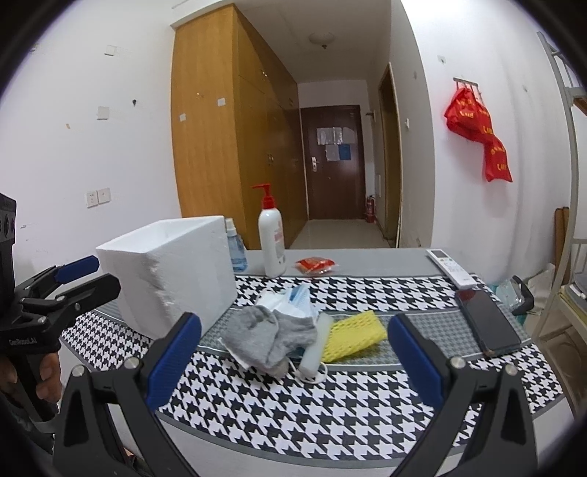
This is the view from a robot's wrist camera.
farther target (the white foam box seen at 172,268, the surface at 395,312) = The surface at 395,312
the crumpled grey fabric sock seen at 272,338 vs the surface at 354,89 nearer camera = The crumpled grey fabric sock seen at 272,338
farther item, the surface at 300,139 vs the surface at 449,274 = The surface at 300,139
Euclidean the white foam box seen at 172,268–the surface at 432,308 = 0.406m
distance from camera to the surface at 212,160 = 1.478m
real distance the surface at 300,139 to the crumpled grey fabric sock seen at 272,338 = 3.824m
